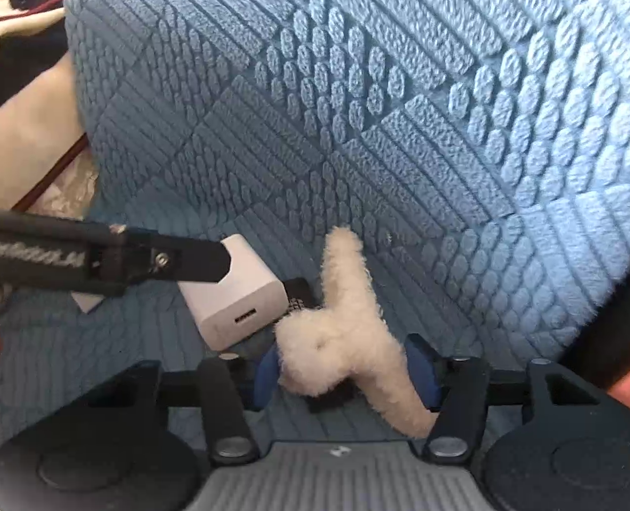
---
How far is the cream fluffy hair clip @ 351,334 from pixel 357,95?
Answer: 100 mm
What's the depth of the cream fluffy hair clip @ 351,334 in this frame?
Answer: 142 mm
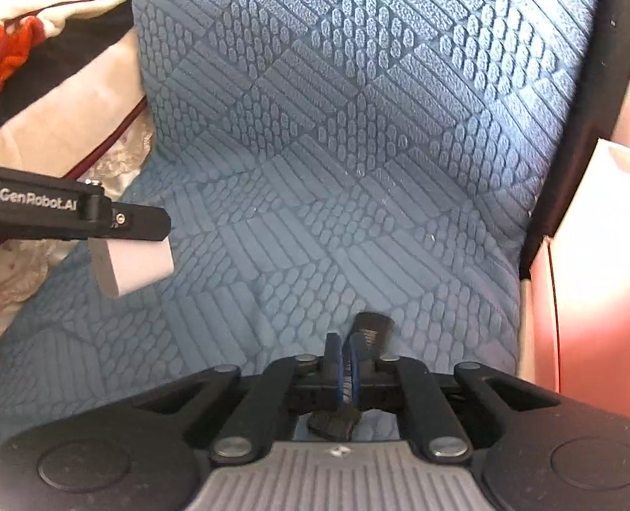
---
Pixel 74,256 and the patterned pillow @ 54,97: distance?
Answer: 134 mm
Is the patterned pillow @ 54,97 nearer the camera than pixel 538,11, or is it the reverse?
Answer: Pixel 538,11
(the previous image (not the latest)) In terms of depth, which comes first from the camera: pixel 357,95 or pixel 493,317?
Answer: Pixel 357,95
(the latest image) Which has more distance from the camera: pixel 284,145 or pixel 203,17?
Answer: Pixel 284,145
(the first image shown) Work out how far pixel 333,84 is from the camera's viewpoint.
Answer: 148 mm
